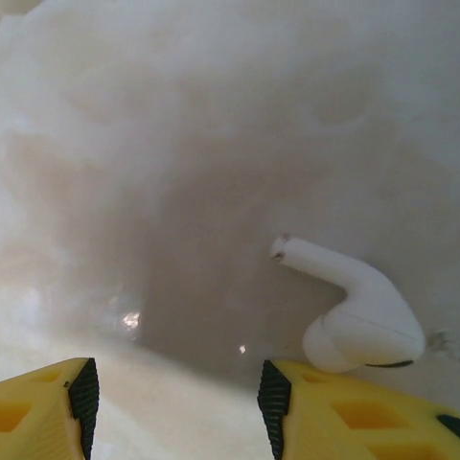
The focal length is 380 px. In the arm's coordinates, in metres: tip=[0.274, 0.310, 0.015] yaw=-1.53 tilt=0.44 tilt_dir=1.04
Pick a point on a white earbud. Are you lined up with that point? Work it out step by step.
White earbud: at (373, 330)
Where the gripper would land: (191, 363)
Error right in the picture ≈ 0.040 m
Error up in the picture ≈ 0.020 m
Picture right, in the arm's axes = (cos(yaw), sin(yaw)) = (cos(-1.53), sin(-1.53)) = (0.041, -0.999)
Picture up, in the arm's axes = (-sin(yaw), cos(yaw)) = (0.999, 0.041)
Move = error right × picture right + error up × picture up = 0.040 × (0.041, -0.999) + 0.020 × (0.999, 0.041) = (0.022, -0.039) m
Goal = tip + move = (0.274, 0.310) + (0.022, -0.039) = (0.296, 0.271) m
Length of the move = √(0.022² + (-0.039)²) = 0.045 m
Lined up (within 0.02 m)? 0.045 ≥ 0.02, so no
